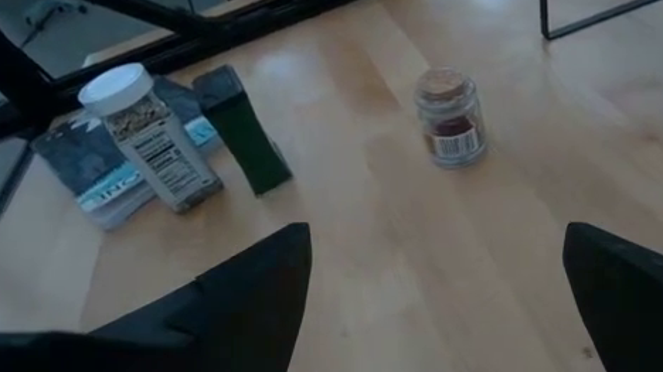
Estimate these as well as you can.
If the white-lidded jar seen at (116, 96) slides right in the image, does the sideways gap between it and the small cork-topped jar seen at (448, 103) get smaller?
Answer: yes
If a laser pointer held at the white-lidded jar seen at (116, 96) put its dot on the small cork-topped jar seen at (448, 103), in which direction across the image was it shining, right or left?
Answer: right
